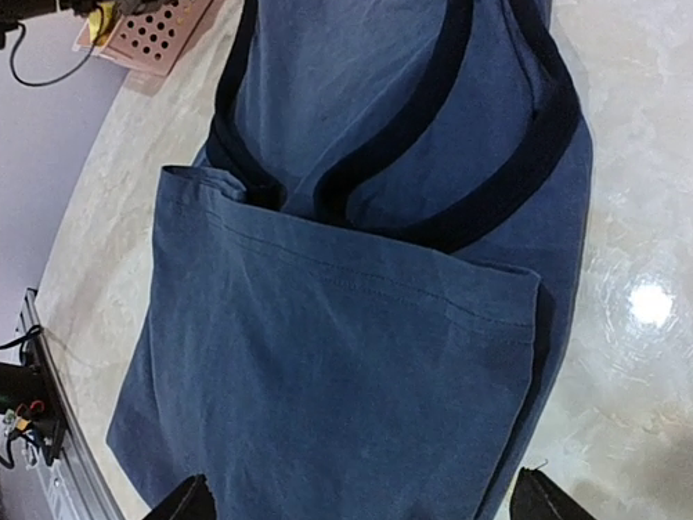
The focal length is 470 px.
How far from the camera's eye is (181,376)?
271 millimetres

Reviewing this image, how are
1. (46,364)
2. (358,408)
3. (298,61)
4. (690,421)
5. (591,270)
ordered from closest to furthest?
(690,421), (591,270), (358,408), (298,61), (46,364)

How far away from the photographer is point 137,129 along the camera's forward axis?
0.48 meters

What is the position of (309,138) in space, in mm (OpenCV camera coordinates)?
(-22, -70, 268)

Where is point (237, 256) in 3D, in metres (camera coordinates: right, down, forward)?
(-0.060, -0.002, 0.254)

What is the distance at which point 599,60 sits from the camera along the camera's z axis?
17.9 centimetres

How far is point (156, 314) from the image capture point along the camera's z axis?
0.982 ft

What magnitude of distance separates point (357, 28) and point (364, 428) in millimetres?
235

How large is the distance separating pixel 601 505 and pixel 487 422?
54 mm

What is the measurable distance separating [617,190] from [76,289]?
518 millimetres

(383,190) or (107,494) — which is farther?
(107,494)

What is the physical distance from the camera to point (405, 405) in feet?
0.60

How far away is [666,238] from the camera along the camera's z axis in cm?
14.7

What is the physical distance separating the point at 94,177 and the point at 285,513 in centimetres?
49.1

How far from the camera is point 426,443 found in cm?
17.5

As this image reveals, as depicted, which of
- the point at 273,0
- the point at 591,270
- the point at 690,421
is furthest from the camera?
the point at 273,0

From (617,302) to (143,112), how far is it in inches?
19.63

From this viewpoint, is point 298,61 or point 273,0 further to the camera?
point 273,0

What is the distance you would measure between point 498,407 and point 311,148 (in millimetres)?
174

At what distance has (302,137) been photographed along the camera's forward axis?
274mm

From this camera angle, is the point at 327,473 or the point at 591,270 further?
the point at 327,473

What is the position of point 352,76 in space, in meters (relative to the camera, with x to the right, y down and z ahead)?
(0.003, -0.107, 0.262)

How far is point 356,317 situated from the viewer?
19.7 centimetres
